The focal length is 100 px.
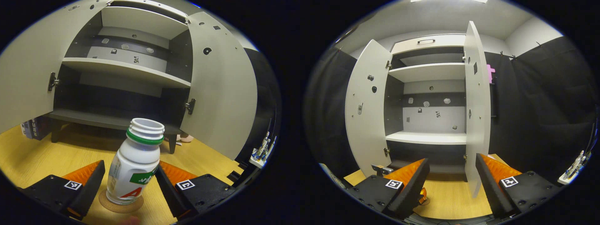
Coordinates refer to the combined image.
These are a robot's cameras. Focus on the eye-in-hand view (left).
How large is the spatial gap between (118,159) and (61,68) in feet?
1.038

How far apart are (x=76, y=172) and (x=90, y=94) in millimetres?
435

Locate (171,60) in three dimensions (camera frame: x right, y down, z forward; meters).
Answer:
(0.141, -0.332, 0.499)

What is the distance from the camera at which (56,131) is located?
212mm

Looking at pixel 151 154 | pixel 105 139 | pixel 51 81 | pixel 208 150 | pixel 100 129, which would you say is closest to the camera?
pixel 151 154

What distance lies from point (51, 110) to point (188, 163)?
536mm

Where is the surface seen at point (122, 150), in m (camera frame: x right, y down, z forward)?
(-0.028, 0.046, 0.096)

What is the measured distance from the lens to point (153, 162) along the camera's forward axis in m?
0.098

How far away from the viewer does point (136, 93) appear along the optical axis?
0.499 metres

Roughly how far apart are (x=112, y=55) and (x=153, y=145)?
1.820ft

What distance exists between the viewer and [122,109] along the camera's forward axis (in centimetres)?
47.7

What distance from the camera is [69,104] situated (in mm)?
306

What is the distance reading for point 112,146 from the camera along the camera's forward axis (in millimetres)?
328

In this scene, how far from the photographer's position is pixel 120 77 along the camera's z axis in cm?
40.2

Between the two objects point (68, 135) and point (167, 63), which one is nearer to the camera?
point (68, 135)

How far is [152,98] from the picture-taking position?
1.758ft

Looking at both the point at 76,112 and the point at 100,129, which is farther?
the point at 100,129
